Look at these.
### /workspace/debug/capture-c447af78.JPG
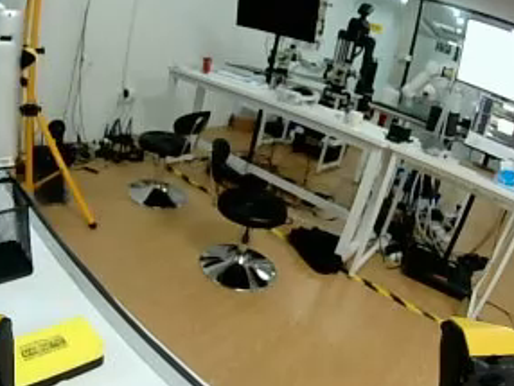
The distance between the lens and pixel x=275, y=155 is three hundred fifty-four centimetres.
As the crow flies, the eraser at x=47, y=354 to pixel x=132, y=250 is one hundred fifty-seven centimetres.
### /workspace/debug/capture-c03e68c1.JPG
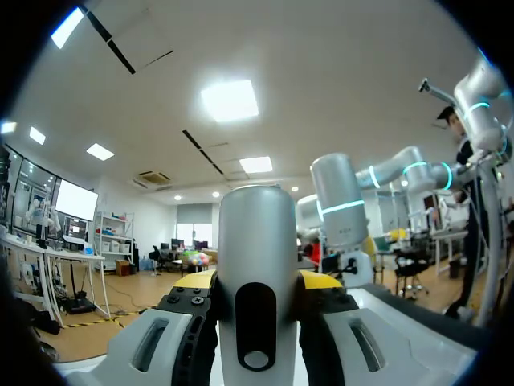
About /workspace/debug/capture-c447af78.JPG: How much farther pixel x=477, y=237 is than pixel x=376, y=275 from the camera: eighty-four centimetres.
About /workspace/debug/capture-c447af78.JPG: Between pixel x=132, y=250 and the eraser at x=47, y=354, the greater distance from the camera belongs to pixel x=132, y=250.
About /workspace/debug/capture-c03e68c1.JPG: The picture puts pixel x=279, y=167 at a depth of three hundred seventy-four centimetres.
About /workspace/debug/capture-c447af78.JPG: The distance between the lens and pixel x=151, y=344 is thirty-eight centimetres.
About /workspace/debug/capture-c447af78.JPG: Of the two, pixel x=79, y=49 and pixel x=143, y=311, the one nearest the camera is pixel x=143, y=311.
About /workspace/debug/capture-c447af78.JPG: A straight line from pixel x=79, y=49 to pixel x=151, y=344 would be two hundred fifty-six centimetres long.
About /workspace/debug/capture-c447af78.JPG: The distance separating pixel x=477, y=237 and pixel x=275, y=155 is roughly two hundred two centimetres.
